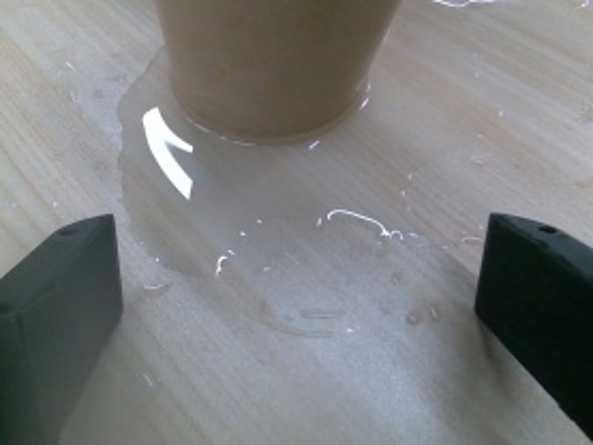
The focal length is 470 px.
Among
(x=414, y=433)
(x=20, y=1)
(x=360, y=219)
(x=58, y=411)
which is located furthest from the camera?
(x=20, y=1)

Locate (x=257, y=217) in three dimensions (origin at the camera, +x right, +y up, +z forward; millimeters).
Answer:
(-10, 1, 115)

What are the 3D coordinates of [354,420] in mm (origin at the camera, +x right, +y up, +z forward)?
(11, -40, 95)

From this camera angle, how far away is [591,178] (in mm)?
127

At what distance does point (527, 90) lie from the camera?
14.0 cm

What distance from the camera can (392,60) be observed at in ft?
0.468

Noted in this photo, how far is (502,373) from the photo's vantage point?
10.2cm

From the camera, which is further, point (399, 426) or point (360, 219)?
point (360, 219)

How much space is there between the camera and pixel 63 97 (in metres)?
0.128

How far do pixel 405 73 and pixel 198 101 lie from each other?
0.063 m

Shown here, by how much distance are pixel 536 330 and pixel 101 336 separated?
7.6 cm

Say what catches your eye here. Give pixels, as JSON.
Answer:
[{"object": "water puddle", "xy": [266, 223]}]

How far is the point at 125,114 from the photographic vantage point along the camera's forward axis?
0.416 ft

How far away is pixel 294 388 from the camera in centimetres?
9.7

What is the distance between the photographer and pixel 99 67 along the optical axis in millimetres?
134

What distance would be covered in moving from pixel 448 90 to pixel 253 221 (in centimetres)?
7.1

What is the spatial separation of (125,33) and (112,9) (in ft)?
0.042

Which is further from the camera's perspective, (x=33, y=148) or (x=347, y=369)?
(x=33, y=148)
